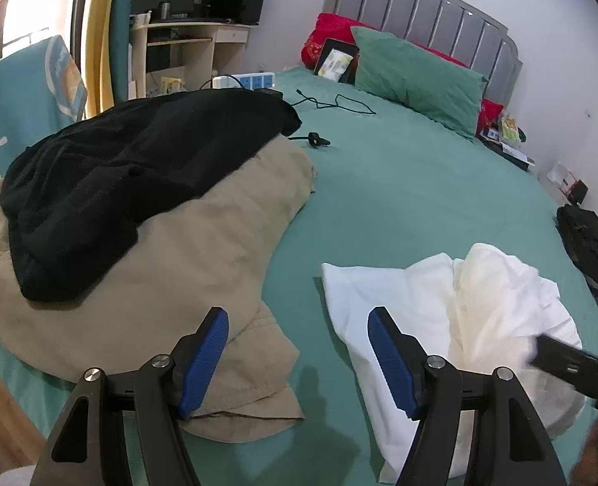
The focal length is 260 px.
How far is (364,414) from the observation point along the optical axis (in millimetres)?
137

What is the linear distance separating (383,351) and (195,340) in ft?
0.235

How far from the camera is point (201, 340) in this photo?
85 millimetres

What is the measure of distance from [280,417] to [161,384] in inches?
3.54

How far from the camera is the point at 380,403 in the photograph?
13.3cm

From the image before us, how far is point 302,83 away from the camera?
834 millimetres

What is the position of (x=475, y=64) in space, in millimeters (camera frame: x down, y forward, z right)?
(-1224, 1109, 1214)

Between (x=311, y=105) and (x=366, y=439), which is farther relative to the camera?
(x=311, y=105)

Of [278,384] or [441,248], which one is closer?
[278,384]

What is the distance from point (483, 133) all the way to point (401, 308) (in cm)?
139.6

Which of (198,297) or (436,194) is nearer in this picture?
(198,297)

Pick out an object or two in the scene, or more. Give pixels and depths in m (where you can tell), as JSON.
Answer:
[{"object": "desk", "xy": [193, 42]}, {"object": "green pillow", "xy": [417, 76], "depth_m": 0.877}, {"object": "green bed", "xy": [405, 188], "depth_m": 0.372}, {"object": "black garment", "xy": [127, 179], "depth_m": 0.117}, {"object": "small black clip", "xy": [314, 138], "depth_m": 0.395}, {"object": "white garment", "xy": [446, 316], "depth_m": 0.199}]

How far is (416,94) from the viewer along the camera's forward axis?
0.924 m

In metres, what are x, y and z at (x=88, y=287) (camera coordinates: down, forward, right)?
(0.021, 0.090, -0.099)

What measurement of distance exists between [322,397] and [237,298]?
0.085 meters

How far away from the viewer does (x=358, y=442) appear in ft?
0.402

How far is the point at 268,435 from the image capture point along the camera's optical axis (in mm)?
118

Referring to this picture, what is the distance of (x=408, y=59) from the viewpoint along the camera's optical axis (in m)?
0.861
